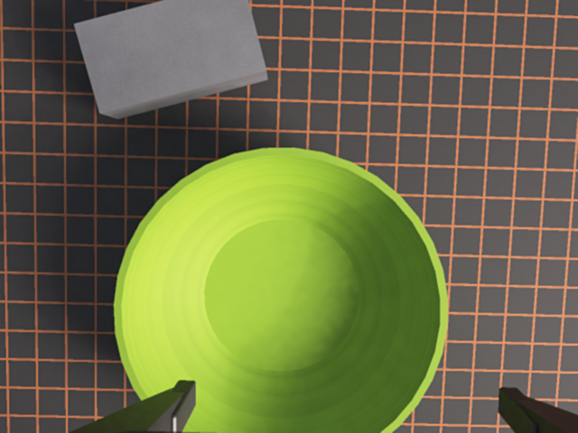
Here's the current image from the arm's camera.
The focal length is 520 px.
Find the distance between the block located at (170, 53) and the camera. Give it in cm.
20.8 cm.
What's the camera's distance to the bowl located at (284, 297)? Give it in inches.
9.4 in.
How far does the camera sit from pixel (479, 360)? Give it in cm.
24.6 cm.
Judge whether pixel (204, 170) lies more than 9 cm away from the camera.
Yes.
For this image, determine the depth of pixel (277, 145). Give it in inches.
9.3 in.
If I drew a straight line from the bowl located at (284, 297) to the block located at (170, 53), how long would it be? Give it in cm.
11.6 cm.
